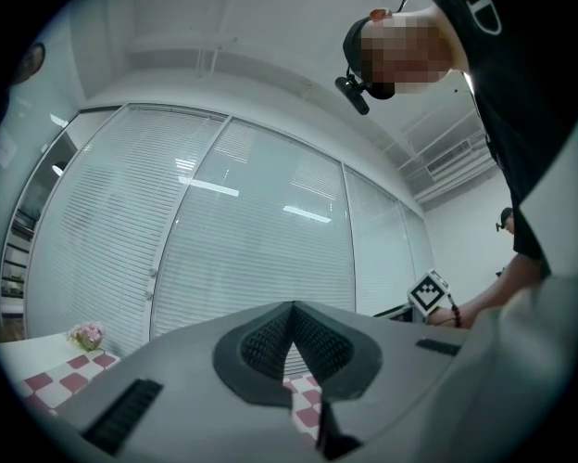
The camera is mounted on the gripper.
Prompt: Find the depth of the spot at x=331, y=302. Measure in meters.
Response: 0.747 m

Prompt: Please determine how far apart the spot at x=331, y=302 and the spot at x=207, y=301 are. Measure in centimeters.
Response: 64.9 cm

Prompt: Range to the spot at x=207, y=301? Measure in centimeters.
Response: 51.2 cm

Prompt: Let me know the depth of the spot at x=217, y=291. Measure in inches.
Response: 21.3 in

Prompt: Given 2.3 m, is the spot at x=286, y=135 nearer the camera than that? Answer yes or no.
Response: yes

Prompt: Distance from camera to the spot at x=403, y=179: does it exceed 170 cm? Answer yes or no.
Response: yes

